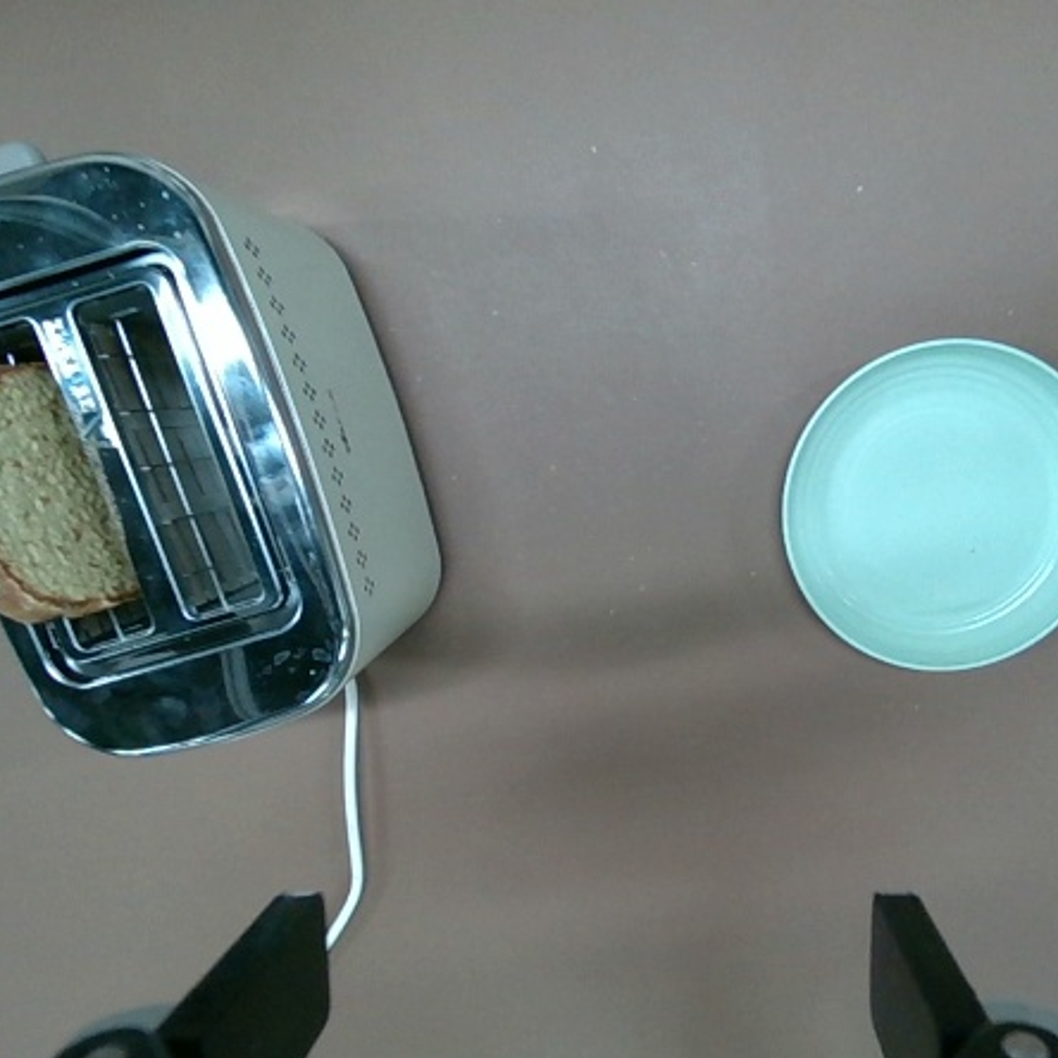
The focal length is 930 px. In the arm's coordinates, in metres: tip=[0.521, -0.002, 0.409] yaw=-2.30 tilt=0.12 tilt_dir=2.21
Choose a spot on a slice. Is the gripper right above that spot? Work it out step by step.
Slice: pixel (3, 482)
Spot straight below the gripper: (660, 522)
Offset right in the picture ≈ -0.255 m
Offset up in the picture ≈ 0.055 m
Picture right, in the arm's axes = (cos(yaw), sin(yaw)) = (cos(-2.30), sin(-2.30)) = (-0.666, -0.746)
Picture up, in the arm's axes = (-sin(yaw), cos(yaw)) = (0.746, -0.666)
Move = offset right · picture right + offset up · picture up = -0.255 · (-0.666, -0.746) + 0.055 · (0.746, -0.666) = (0.211, 0.154) m
Target = tip + move = (0.521, -0.002) + (0.211, 0.154) = (0.732, 0.152) m
Distance to move = √(0.211² + 0.154²) = 0.261 m
Lined up (within 0.02 m)? 0.261 ≥ 0.02, so no
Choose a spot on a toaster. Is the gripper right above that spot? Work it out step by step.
Toaster: pixel (201, 332)
Spot straight below the gripper: (660, 522)
Offset right in the picture ≈ -0.181 m
Offset up in the picture ≈ 0.113 m
Picture right, in the arm's axes = (cos(yaw), sin(yaw)) = (cos(-2.30), sin(-2.30)) = (-0.666, -0.746)
Picture up, in the arm's axes = (-sin(yaw), cos(yaw)) = (0.746, -0.666)
Move = offset right · picture right + offset up · picture up = -0.181 · (-0.666, -0.746) + 0.113 · (0.746, -0.666) = (0.205, 0.060) m
Target = tip + move = (0.521, -0.002) + (0.205, 0.060) = (0.726, 0.058) m
Distance to move = √(0.205² + 0.060²) = 0.214 m
Lined up (within 0.02 m)? 0.214 ≥ 0.02, so no
